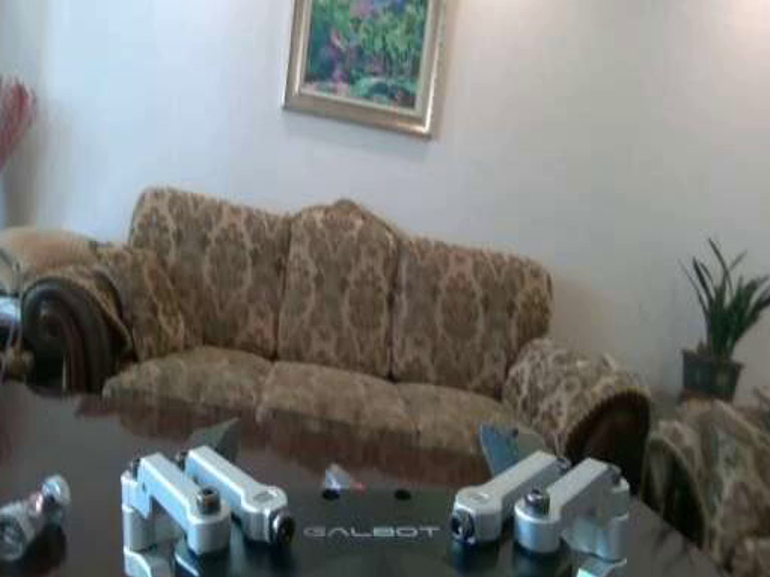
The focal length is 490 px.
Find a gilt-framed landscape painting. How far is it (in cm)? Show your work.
Position in the image: (365, 38)
Opposite edges: (292, 24), (444, 56)
Apparent size = √((444 − 292)² + (56 − 24)²) = 155 px
Actual size ≈ 82.6 cm
Distance from the camera = focal length × actual size / apparent size = 490 × 82.6 / 155 = 261.1 cm
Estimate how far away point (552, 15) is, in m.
2.678
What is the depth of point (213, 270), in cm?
233.2
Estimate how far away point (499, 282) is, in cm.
237.7
